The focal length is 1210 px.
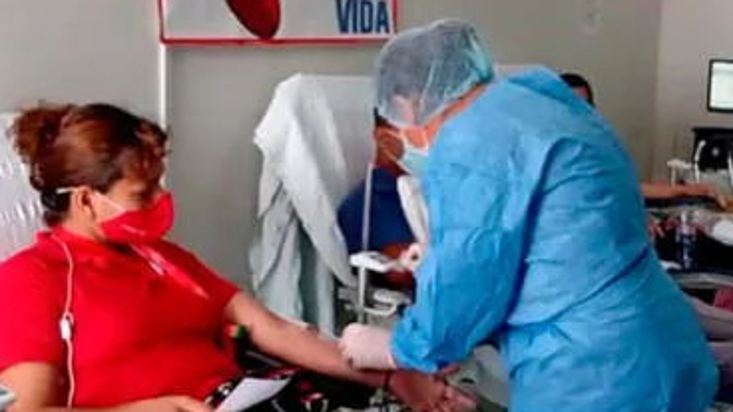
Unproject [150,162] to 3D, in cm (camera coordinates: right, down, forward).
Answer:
(-34, -7, 193)

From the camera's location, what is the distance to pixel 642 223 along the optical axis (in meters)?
2.03

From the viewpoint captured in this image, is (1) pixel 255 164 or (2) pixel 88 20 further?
(1) pixel 255 164

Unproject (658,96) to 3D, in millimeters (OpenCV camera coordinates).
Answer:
(1465, -550, 6041)

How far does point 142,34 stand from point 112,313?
1114mm

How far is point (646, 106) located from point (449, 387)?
13.2ft

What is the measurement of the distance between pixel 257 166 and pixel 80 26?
78 cm

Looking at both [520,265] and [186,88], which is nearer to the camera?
[520,265]

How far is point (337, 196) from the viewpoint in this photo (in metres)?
3.14

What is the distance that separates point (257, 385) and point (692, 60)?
4622 millimetres

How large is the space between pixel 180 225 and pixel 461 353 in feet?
4.02

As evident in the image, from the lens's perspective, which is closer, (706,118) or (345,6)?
(345,6)

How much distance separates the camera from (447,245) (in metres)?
1.92

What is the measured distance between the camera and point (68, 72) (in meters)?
2.62

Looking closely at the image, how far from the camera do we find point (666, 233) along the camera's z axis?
341 cm

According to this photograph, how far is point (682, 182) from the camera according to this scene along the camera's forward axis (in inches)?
192

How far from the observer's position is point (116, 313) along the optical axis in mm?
1874

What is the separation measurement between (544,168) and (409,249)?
1.12m

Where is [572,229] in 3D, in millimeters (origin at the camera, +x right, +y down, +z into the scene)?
(328, 38, 1918)

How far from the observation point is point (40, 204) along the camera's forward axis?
81.5 inches

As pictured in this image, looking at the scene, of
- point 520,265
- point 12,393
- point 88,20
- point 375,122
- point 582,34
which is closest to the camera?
point 12,393

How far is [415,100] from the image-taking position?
7.05 ft

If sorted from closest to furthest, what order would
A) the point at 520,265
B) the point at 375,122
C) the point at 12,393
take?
the point at 12,393
the point at 520,265
the point at 375,122
